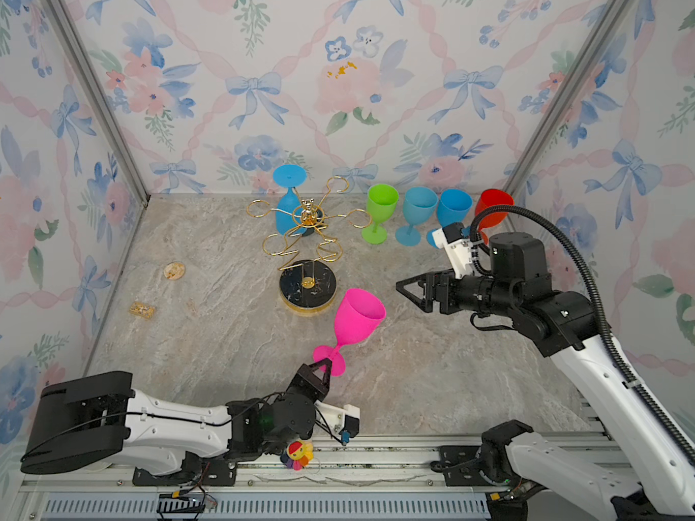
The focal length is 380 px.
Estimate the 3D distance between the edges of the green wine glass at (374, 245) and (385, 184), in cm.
19.8
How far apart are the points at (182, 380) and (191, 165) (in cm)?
63.6
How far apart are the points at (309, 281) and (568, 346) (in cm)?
62.9
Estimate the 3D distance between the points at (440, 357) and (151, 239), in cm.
85.5
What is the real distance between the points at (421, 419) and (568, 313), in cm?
45.6
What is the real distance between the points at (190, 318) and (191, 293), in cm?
7.8
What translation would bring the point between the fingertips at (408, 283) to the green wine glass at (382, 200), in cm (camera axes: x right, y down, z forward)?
1.6, -18.3, 30.3
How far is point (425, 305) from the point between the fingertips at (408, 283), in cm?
9.3
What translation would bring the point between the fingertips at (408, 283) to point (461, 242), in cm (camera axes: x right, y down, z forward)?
6.5, -7.9, -8.2
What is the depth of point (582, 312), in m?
0.483
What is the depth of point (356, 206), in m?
1.214
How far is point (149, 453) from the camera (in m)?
0.567
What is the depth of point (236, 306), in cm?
98.7
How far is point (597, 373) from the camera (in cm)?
44.3
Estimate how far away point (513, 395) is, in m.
0.851
